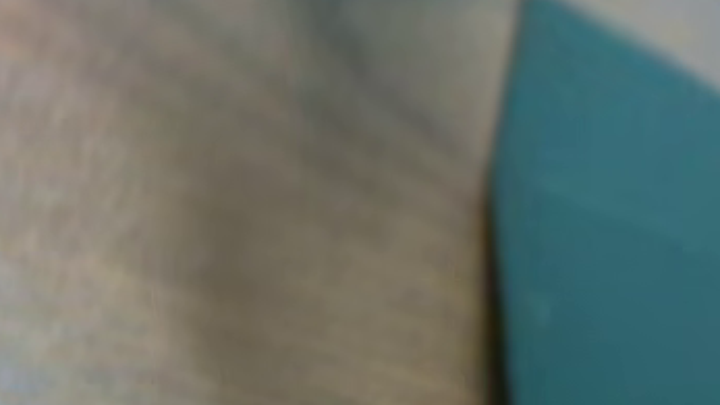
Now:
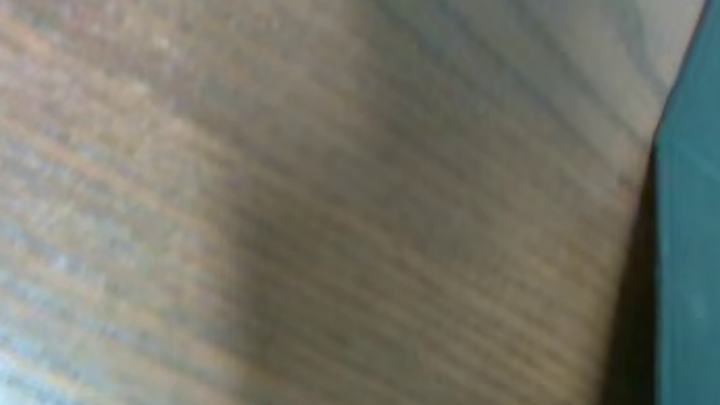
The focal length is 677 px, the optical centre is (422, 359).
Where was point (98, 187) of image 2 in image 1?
out of view
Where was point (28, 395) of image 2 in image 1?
out of view
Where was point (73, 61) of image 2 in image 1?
out of view
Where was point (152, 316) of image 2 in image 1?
out of view
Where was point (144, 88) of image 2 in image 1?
out of view
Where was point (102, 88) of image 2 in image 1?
out of view
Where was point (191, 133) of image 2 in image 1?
out of view
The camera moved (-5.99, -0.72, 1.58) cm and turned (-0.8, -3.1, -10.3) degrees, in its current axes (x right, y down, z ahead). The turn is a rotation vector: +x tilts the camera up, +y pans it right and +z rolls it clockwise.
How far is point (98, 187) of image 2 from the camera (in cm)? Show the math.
Match in image 1: out of view, so can't triangulate
Depth: about 15.9 cm
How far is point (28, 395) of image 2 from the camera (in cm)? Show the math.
Match in image 1: out of view, so can't triangulate
Depth: about 15.8 cm
